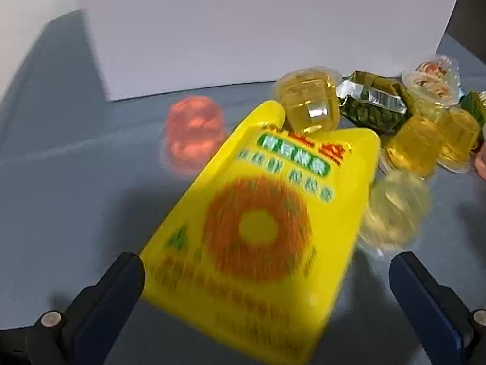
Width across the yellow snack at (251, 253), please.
About 8.3 centimetres
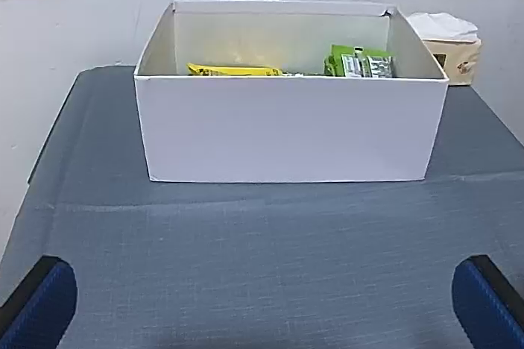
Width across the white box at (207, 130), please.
About 28.0 centimetres
